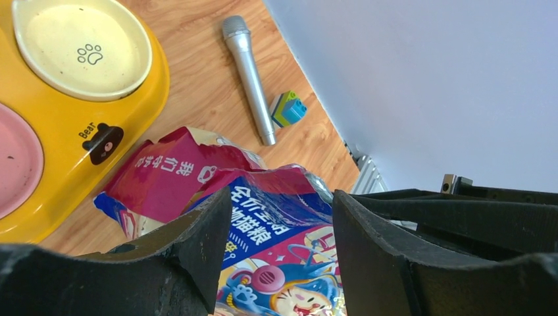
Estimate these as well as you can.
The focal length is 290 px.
What is the distance that the fingertips are from the silver microphone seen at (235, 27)? Use a full sentence.
Measured from the fingertips, the silver microphone is 16.5 inches away.
how much to nudge the hand left or right for the pink bowl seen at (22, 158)
Use a full sentence.
I need to move sideways to line up with the pink bowl, and the move is 10.6 inches to the left.
The pink bowl: still ahead of the fingertips after they advance 5 inches in the direction they face? True or false?
False
